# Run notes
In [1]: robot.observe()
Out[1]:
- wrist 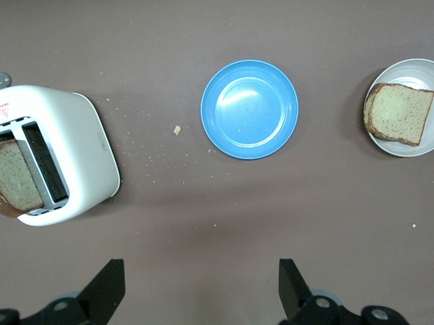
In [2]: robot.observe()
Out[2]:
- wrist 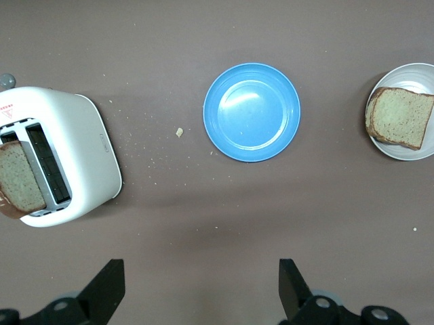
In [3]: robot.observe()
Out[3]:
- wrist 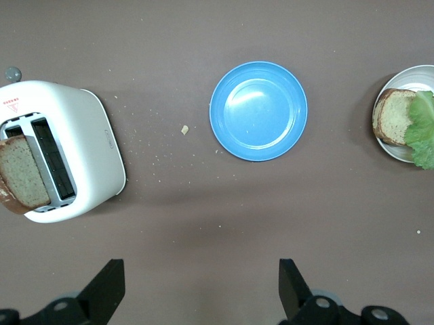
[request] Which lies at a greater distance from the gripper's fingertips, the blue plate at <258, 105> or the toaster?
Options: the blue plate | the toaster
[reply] the blue plate
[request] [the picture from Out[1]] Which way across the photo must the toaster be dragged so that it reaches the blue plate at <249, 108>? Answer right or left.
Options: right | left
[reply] right
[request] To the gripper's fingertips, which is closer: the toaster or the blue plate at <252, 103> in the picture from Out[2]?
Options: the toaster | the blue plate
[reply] the toaster
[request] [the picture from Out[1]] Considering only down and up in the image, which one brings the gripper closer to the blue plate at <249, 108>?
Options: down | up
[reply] up
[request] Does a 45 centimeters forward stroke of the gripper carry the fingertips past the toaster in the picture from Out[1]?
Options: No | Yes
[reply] Yes
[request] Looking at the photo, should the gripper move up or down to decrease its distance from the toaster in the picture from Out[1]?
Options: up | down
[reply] up
